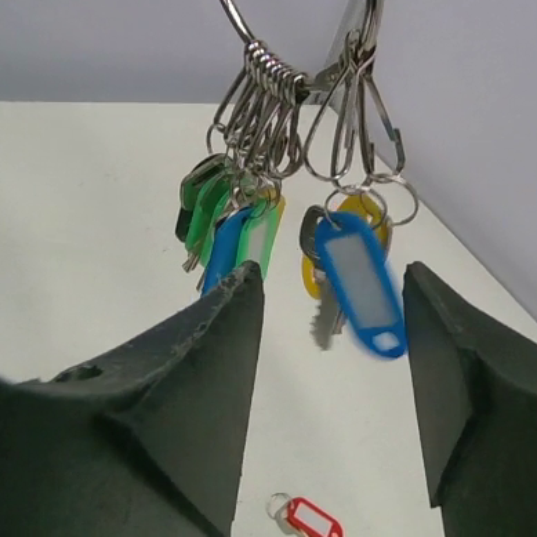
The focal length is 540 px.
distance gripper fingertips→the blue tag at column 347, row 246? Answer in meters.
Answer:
0.017
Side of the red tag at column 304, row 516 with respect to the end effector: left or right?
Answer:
left
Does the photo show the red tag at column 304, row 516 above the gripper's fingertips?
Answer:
no
